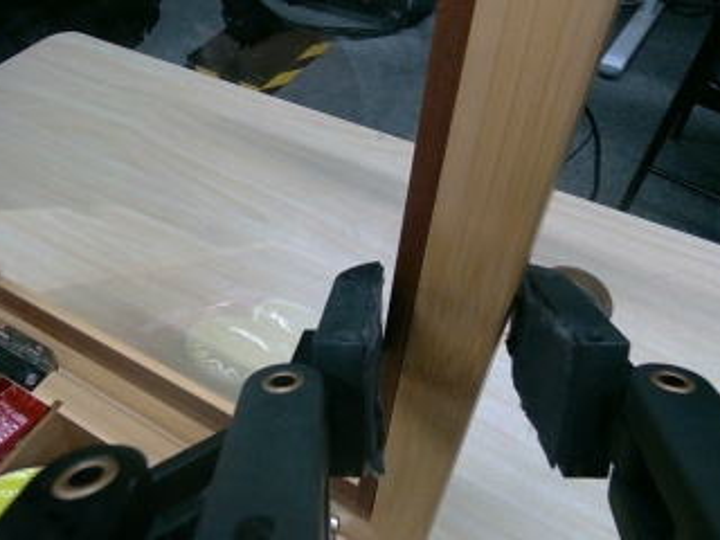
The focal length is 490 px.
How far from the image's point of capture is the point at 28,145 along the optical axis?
1.361 ft

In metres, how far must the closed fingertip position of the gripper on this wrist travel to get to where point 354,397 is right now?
0.04

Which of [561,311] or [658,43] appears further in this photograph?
[658,43]

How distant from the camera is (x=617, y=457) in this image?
0.07m

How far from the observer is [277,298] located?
1.014 feet

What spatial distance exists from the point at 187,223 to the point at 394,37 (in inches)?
57.77

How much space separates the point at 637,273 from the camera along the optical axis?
0.29 metres

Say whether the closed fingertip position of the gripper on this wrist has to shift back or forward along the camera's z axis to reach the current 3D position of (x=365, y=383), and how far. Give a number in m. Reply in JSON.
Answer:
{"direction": "back", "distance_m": 0.037}

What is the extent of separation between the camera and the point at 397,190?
35.3cm

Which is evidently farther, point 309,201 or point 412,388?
point 309,201

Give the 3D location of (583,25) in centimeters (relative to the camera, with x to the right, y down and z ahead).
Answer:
(2.6, -2.9, 5.5)

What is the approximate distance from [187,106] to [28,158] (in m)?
0.13

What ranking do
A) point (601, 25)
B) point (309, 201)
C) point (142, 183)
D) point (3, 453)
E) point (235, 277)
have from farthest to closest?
point (142, 183), point (309, 201), point (235, 277), point (3, 453), point (601, 25)

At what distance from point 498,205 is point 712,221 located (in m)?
1.28

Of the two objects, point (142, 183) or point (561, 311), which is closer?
point (561, 311)

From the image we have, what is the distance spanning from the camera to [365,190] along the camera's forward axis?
0.36 m

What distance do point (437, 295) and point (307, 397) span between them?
0.03 meters

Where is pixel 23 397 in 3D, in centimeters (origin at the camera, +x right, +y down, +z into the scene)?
(-15.0, 5.7, 23.2)

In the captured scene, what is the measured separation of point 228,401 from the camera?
18.1 cm

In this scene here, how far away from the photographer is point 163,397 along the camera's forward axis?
184 mm

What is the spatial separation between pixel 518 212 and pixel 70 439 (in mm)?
217

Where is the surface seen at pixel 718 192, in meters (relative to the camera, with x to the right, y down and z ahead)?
(0.876, -0.190, 1.111)

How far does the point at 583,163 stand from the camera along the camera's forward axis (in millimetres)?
1212

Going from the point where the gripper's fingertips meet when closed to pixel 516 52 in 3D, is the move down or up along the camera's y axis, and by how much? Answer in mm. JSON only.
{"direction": "up", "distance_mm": 33}

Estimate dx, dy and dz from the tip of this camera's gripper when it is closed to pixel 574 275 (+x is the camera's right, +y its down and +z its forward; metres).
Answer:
(0.117, -0.003, 0.187)

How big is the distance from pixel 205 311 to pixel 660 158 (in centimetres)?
127.9

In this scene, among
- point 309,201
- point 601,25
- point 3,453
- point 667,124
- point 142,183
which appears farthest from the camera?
point 667,124
